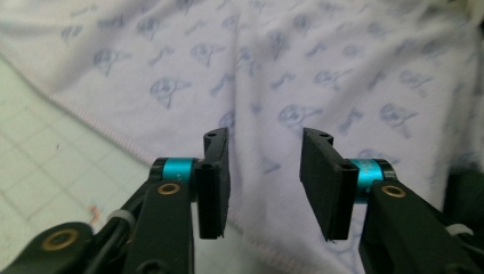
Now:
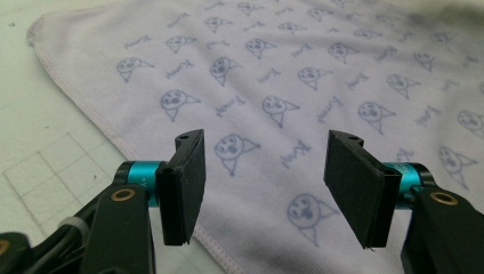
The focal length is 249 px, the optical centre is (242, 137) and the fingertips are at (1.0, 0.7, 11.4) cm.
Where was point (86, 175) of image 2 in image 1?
[48, 145]
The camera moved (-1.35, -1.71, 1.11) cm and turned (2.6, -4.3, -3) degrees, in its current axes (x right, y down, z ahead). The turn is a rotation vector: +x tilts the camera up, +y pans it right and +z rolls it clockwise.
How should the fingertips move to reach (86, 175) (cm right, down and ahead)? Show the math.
Match in image 1: (48, 145)
Lens distortion: small
Corrected for the turn = (48, 145) rotated by (-2.6, 4.3, 3) degrees = (76, 146)
Shift in y = 146 - 175 = -29 px
Pixels from centre = 146 - 137 = 9 px
Depth = (focal length · move down - pixels from centre · move ahead) / shift = (249 · (-1.71) - 9 · 1.11) / (-29) = (-425.79 - 9.99) / (-29) = -435.78 / (-29) = 15.0 cm
Right of the camera = (x - centre x) · depth / focal length = (86 - 242) · 15.0 / 249 = -9.4 cm
Down from the camera = (y - centre y) · depth / focal length = (175 - 137) · 15.0 / 249 = 2.3 cm
Offset = (right, down, depth) - fingertips = (-9.4, 2.3, 15.0) - (1.0, 0.7, 11.4) = (-10.4, 1.6, 3.6) cm
If I closed now, would that point be between the fingertips? no
